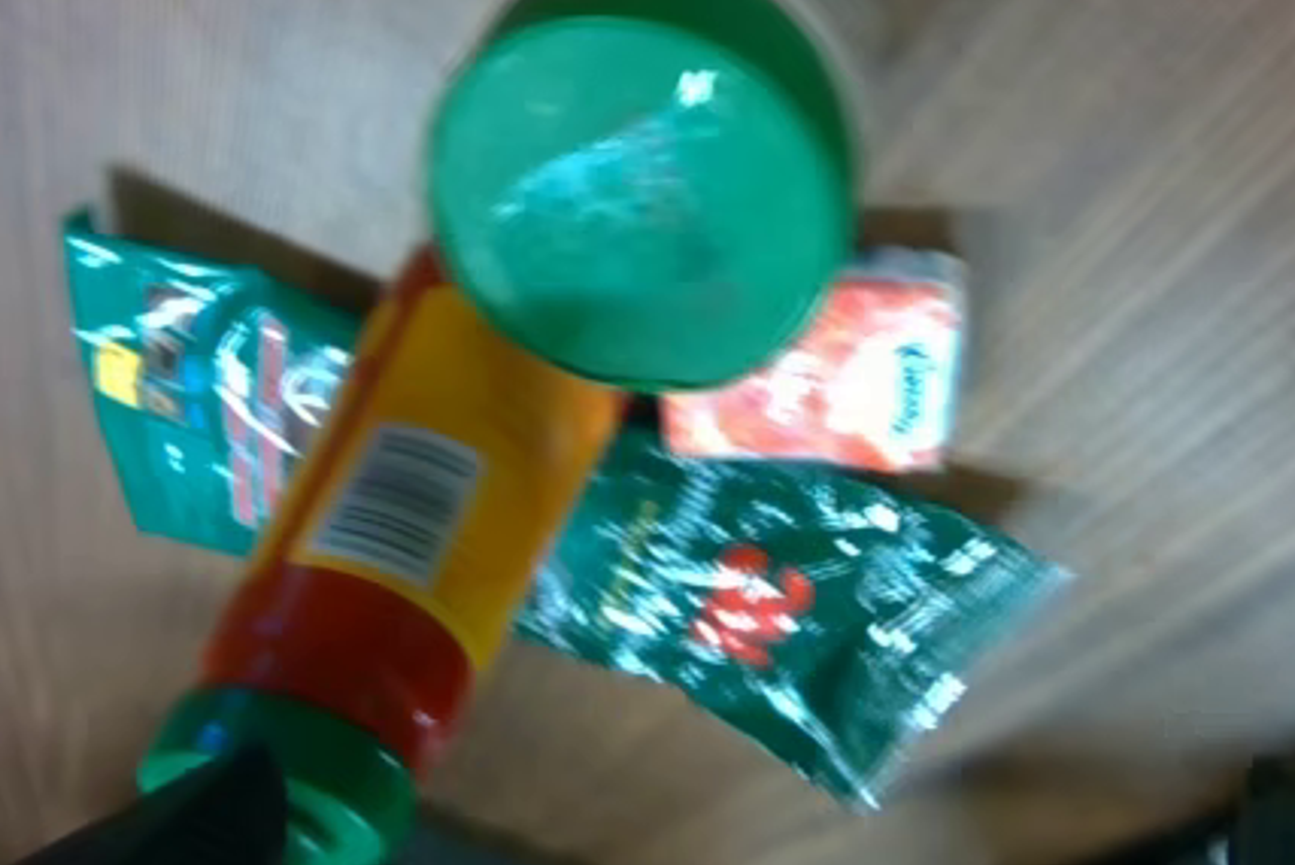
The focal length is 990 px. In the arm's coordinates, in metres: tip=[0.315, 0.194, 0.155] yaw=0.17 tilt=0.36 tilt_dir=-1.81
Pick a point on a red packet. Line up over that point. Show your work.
Red packet: at (850, 405)
Where the gripper would land: (836, 317)
Offset right in the picture: about 0.002 m
Offset up in the picture: about -0.072 m
Picture right, in the arm's axes = (cos(yaw), sin(yaw)) = (cos(0.17), sin(0.17)) = (0.986, 0.169)
Picture up, in the arm's axes = (-sin(yaw), cos(yaw)) = (-0.169, 0.986)
Move = offset right * picture right + offset up * picture up = 0.002 * (0.986, 0.169) + (-0.072) * (-0.169, 0.986) = (0.014, -0.071) m
New position = tip + move = (0.315, 0.194) + (0.014, -0.071) = (0.329, 0.123) m
Distance to move = sqrt(0.014^2 + (-0.071)^2) = 0.072 m
Lined up to begin with (within 0.02 m)? 0.072 >= 0.02, so no
